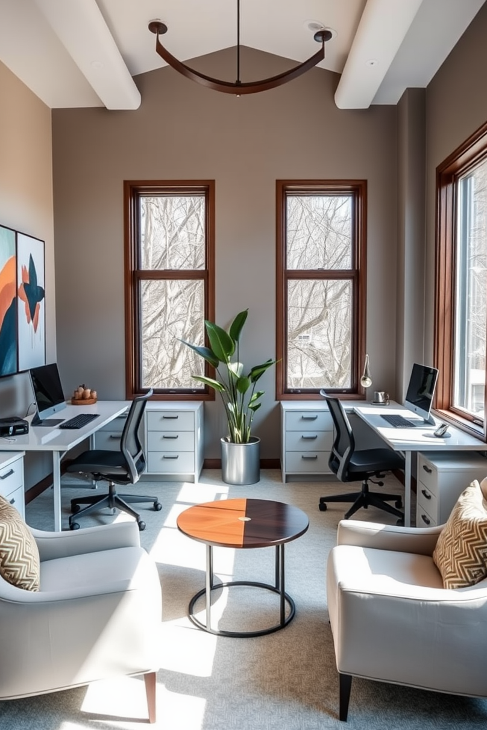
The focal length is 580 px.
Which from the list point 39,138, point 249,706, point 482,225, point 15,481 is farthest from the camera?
point 39,138

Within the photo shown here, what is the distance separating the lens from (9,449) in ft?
10.5

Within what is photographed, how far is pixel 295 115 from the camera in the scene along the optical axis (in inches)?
198

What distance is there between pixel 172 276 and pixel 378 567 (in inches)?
141

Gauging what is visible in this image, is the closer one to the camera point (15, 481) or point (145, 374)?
point (15, 481)

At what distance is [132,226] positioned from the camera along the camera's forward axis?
16.9ft

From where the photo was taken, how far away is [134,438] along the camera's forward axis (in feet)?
12.7

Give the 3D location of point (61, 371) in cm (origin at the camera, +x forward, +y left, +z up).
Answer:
(516, 161, -6)

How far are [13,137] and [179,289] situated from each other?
174 cm

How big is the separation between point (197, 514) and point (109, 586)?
88 centimetres

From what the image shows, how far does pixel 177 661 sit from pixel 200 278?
3507 mm

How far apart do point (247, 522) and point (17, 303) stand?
251 centimetres

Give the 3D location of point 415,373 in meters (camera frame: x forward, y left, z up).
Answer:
(4.25, -1.25, -0.07)

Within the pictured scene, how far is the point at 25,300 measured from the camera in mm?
4277

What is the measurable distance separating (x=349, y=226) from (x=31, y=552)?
4037 mm

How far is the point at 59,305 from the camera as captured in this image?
5.13 m

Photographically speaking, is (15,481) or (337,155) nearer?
(15,481)

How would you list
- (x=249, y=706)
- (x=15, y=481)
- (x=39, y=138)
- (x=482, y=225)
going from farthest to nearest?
(x=39, y=138), (x=482, y=225), (x=15, y=481), (x=249, y=706)

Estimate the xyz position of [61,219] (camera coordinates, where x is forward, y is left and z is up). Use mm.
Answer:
(5076, 1564, 1249)

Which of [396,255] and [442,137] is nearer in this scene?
[442,137]

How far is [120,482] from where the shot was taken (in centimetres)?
375

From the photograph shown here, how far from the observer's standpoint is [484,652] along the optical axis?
177 centimetres

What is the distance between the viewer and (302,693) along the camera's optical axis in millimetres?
2035
